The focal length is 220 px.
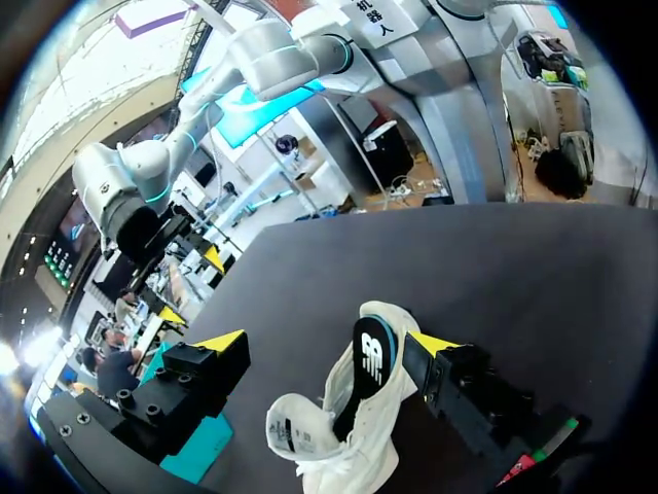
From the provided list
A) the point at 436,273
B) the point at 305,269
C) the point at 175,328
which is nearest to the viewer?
the point at 436,273

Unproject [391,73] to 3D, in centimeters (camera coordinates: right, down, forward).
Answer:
(16.1, -44.6, 38.9)

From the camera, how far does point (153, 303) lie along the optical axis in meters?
0.21

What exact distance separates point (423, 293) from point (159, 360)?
76.7cm

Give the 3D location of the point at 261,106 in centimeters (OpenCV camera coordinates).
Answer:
(-43.1, -96.7, 116.3)

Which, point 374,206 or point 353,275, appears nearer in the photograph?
point 353,275

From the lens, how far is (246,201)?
2323 mm

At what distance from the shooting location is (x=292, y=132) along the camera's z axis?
2.98m

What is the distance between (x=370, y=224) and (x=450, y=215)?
0.21 m

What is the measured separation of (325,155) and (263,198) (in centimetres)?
285.6

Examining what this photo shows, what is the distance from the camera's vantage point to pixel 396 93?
48.2cm

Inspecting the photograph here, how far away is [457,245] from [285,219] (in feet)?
9.64

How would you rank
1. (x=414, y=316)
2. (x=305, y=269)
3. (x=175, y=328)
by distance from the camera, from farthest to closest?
1. (x=175, y=328)
2. (x=305, y=269)
3. (x=414, y=316)

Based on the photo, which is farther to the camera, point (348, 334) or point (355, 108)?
point (355, 108)

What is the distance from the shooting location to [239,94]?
3.483 feet

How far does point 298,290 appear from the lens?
0.53 meters

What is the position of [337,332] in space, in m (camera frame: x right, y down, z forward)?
(0.020, 0.146, 0.375)

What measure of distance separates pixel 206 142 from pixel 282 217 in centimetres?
329.0

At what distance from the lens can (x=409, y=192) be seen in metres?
1.89

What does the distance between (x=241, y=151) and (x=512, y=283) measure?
4620 millimetres

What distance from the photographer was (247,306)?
62.8 cm

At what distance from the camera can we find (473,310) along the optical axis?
0.25m

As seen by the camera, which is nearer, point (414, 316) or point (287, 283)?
point (414, 316)
